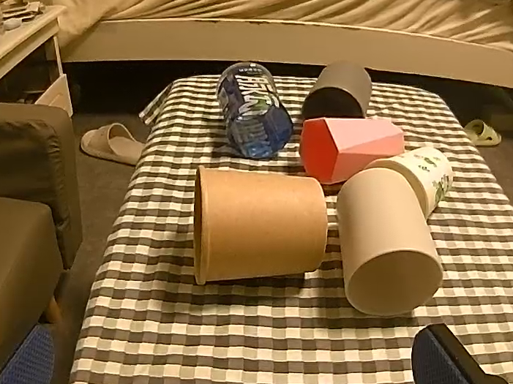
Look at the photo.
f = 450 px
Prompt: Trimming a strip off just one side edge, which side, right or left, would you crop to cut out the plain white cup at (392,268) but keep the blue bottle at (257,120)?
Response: right

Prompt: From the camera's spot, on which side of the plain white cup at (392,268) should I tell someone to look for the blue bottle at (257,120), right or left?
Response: left

